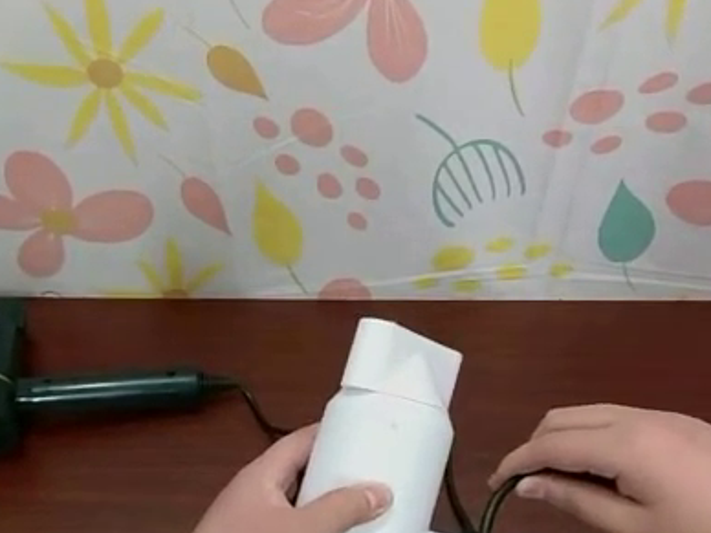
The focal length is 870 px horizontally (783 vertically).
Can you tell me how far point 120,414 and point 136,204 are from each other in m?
0.182

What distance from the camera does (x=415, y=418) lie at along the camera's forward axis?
1.347 ft

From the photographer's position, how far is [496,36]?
1.926 ft

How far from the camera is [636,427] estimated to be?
387mm

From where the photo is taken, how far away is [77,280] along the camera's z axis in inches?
29.26

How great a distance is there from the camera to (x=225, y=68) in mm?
589

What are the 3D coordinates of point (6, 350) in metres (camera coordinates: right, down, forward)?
(-0.265, 0.071, 0.640)

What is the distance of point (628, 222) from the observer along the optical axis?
69.7cm

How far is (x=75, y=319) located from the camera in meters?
0.764

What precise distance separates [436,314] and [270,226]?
0.619 feet

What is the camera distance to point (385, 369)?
41.6cm

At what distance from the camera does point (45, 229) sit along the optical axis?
0.698 metres

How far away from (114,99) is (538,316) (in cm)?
42.1

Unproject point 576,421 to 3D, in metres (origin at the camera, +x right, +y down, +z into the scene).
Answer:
(0.103, 0.081, 0.407)

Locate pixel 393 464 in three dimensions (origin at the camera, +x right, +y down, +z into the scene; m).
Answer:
(0.018, 0.103, 0.399)
